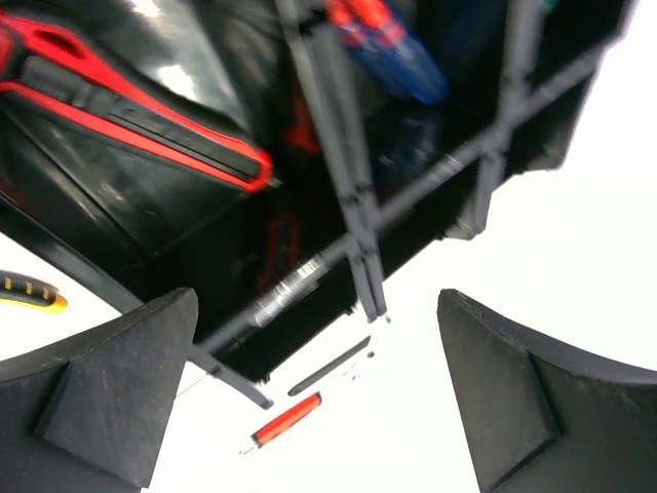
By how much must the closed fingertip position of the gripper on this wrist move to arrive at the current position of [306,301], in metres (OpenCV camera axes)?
(-0.018, 0.031, 0.233)

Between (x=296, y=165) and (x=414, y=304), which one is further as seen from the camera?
(x=414, y=304)

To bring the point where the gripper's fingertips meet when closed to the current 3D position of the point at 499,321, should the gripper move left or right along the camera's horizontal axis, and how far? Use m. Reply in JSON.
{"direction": "right", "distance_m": 0.050}

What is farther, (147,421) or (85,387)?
(147,421)

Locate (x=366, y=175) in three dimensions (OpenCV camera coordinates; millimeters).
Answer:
(18, -39, 202)

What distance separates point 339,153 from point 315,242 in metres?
0.06

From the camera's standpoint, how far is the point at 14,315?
22.2 cm

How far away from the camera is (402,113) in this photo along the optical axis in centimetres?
27.2

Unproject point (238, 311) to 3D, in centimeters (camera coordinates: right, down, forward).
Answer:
(-4.9, 3.2, 21.2)

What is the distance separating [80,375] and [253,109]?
0.17 meters

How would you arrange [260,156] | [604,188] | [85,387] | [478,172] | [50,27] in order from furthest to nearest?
1. [604,188]
2. [478,172]
3. [260,156]
4. [50,27]
5. [85,387]

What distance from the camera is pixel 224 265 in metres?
0.23

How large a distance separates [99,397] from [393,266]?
0.32 m

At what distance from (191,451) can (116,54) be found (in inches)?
16.95

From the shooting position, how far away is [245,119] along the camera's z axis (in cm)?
22.5

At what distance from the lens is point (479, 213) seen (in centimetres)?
33.5

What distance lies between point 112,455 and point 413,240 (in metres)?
0.34

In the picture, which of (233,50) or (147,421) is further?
(233,50)

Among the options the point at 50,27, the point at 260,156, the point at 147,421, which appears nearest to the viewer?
the point at 147,421

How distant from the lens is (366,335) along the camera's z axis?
1.832 ft

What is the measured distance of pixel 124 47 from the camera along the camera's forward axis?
173 millimetres

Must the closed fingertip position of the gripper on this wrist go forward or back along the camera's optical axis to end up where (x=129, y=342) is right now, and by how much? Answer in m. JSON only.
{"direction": "back", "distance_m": 0.049}

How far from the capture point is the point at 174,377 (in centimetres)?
12.9

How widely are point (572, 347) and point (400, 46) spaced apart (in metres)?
0.20

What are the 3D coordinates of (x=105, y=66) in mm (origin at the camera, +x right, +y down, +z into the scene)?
(-91, -74, 159)

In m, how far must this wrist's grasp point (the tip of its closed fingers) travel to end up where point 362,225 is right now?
0.09

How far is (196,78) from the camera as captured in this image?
199 mm
